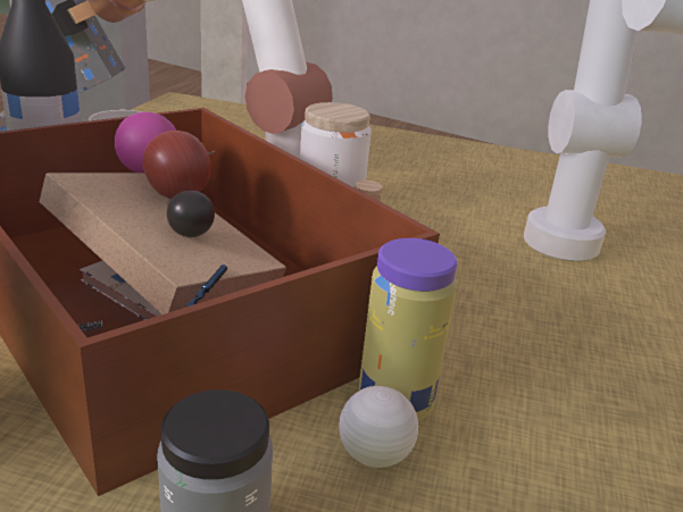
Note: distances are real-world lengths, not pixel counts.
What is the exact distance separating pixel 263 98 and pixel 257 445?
0.61 meters

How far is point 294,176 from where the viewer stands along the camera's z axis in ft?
2.28

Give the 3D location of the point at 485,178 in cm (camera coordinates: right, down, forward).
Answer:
(22.3, -11.9, 103.3)

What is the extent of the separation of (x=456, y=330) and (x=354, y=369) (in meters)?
0.14

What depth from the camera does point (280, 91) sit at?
33.82 inches

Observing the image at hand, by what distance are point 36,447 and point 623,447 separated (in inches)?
17.26

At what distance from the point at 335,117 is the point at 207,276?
0.989ft

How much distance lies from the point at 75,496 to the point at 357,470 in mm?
190

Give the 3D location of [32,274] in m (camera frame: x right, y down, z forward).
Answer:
(-0.207, 0.012, 0.449)

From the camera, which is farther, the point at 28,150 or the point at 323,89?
the point at 323,89

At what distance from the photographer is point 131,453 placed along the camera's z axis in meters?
0.44

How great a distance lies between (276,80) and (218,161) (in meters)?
0.14

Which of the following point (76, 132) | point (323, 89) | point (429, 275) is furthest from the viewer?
point (323, 89)

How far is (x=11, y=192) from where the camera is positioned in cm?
71.4

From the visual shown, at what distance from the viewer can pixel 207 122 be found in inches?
31.97

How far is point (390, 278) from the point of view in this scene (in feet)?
1.54

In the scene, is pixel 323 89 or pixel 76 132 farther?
pixel 323 89

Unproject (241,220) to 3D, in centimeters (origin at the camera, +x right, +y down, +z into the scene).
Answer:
(-12.0, -4.2, 80.5)

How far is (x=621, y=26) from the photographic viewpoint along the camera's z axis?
710 mm

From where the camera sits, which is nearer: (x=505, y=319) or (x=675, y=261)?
(x=505, y=319)

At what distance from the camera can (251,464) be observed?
1.155ft

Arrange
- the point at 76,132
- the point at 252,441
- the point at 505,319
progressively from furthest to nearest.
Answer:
the point at 76,132 > the point at 505,319 > the point at 252,441

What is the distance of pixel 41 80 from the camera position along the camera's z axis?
69.5cm
